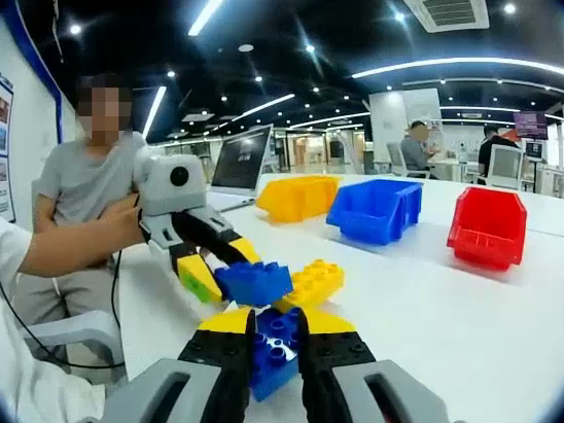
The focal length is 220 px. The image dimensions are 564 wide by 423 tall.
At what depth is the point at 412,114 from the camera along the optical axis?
317.2 centimetres

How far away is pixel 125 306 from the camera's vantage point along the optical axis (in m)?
0.190

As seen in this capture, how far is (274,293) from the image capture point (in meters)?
0.134

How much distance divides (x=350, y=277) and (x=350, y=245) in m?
0.090

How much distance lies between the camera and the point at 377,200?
0.422 meters

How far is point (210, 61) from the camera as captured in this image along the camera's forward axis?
2728 millimetres

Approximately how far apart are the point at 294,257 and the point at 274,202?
0.621 feet

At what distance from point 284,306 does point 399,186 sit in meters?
0.357

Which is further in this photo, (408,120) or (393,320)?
(408,120)

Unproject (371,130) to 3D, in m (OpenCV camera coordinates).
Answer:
(2.172, -1.959, 4.687)

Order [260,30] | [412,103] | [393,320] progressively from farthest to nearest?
[412,103] → [260,30] → [393,320]

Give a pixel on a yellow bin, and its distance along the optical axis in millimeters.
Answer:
[295, 198], 444 millimeters

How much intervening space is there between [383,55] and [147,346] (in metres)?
4.086

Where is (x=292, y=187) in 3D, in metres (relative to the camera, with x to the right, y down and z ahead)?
(0.022, -0.048, 0.442)

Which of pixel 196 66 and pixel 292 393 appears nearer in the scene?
pixel 292 393

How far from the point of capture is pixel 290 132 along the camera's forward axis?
4.798 metres

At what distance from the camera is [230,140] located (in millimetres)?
864

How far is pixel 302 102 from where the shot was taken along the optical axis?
471.9cm
